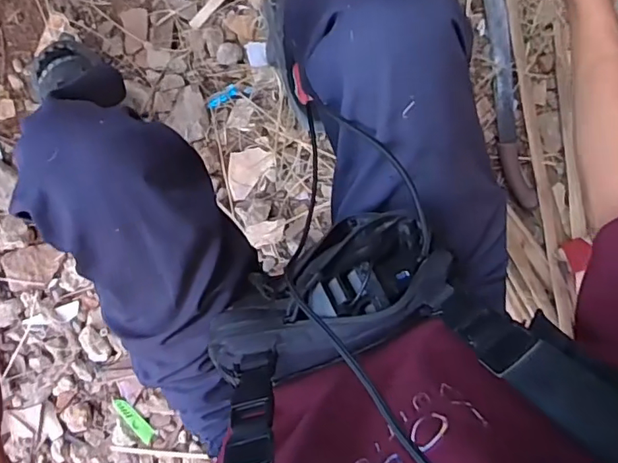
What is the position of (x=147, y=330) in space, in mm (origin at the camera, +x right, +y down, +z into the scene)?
(-155, 94, 501)

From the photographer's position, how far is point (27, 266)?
3.215 feet

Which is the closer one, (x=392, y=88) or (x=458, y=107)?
(x=392, y=88)

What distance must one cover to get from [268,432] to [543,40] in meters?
0.927

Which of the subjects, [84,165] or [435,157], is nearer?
[84,165]

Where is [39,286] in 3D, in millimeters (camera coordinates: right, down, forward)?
(-514, 105, 987)

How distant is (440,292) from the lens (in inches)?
17.29

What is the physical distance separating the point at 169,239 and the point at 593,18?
462mm

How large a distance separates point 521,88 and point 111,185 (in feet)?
2.735

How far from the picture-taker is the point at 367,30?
419 millimetres

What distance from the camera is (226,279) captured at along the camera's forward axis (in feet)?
1.758

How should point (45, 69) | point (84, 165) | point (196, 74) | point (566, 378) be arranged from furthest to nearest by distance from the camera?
point (196, 74) → point (45, 69) → point (84, 165) → point (566, 378)

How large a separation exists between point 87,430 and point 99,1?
816 millimetres

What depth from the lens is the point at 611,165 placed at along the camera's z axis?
483 millimetres

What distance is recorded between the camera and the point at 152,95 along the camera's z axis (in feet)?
3.097

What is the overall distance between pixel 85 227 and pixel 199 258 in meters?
0.106

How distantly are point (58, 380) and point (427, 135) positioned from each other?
0.884 meters

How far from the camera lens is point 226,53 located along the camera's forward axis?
922mm

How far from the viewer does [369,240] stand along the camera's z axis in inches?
19.25

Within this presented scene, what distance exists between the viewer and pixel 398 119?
44.7 centimetres

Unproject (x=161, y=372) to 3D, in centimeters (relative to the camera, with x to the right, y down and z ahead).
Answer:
(-15.0, 14.4, 53.3)

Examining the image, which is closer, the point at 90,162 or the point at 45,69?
the point at 90,162

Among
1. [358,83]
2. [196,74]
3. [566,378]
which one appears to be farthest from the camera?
[196,74]
